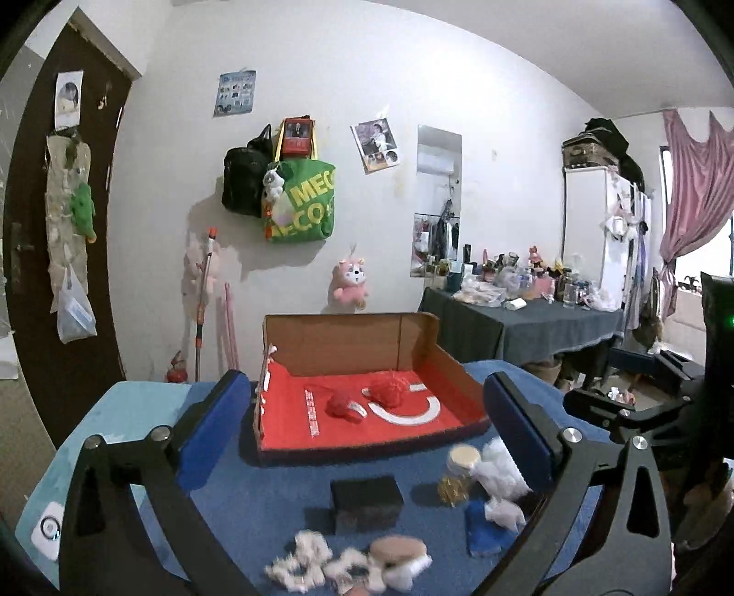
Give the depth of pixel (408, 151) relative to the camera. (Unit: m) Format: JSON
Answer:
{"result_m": 1.38}
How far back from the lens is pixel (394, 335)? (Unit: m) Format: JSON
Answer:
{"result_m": 0.60}
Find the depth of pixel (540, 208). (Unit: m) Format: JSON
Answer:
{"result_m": 1.68}
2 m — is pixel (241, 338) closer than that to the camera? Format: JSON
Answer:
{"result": true}
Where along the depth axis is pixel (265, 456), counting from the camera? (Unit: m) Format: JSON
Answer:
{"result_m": 0.31}
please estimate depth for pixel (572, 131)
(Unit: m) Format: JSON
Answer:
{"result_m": 1.65}
